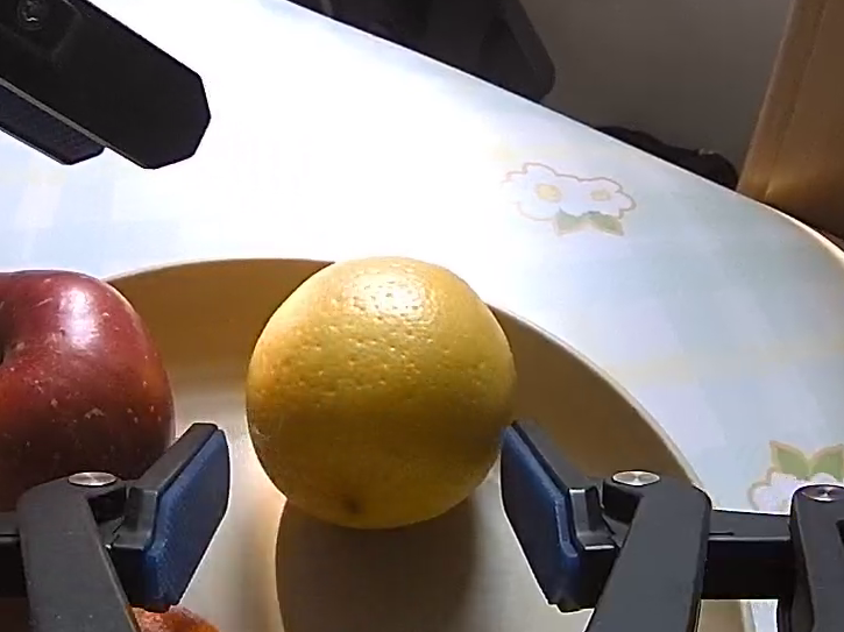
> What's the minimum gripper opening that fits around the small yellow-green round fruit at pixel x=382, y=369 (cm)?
around 5.3 centimetres
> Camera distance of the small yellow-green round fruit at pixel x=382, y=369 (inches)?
around 6.3 inches
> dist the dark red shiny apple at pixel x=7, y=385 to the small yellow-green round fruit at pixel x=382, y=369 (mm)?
around 68 millimetres
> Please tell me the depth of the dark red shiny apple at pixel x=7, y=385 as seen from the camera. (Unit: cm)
around 14.2 centimetres
